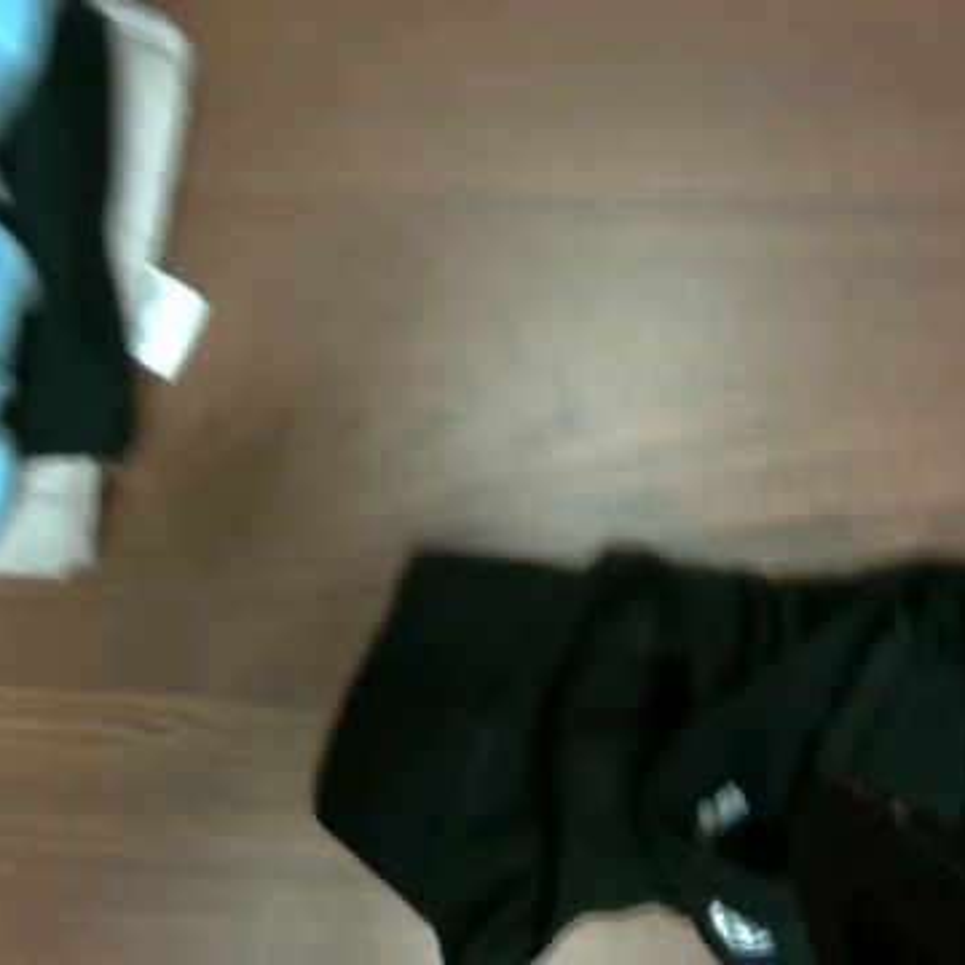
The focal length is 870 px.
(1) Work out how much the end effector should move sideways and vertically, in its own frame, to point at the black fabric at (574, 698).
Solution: Right 73mm / down 148mm.
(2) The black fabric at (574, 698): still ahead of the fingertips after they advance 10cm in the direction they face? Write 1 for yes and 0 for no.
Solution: 1
